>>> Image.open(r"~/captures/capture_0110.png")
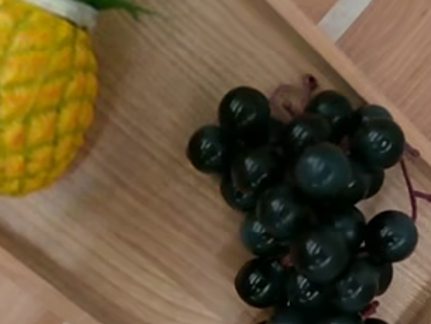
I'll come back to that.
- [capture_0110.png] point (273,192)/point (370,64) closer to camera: Point (273,192).
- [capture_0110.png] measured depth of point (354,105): 9.7 inches.
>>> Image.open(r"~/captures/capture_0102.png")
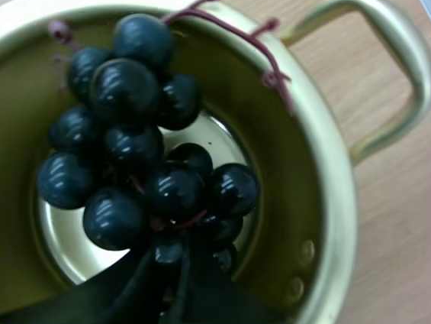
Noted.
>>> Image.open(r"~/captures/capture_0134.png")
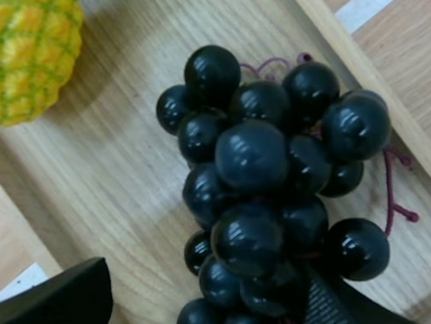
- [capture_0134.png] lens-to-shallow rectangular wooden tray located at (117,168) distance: 6.3 inches.
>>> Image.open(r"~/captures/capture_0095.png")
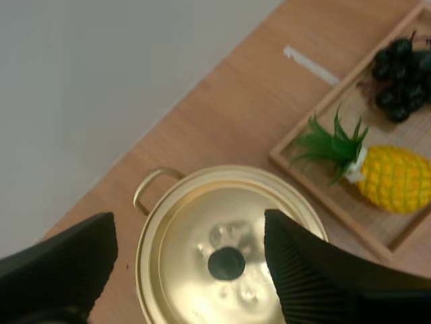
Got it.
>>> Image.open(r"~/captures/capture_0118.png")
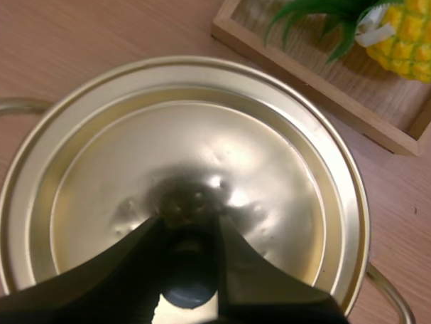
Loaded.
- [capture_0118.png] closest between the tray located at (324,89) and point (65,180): Point (65,180).
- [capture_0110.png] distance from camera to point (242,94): 8.5 inches.
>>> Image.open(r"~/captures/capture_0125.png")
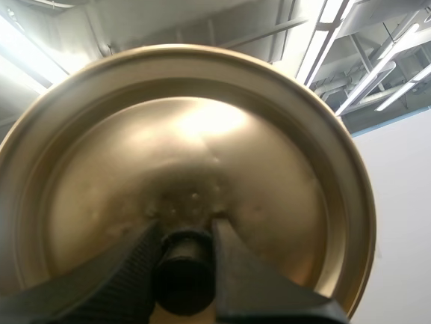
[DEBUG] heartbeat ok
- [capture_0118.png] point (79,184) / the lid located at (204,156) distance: 2.5 inches.
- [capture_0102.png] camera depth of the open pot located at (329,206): 4.0 inches.
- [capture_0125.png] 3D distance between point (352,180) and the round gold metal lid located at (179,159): 3.2 inches.
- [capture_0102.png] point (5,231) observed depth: 5.6 inches.
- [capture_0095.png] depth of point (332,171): 11.4 inches.
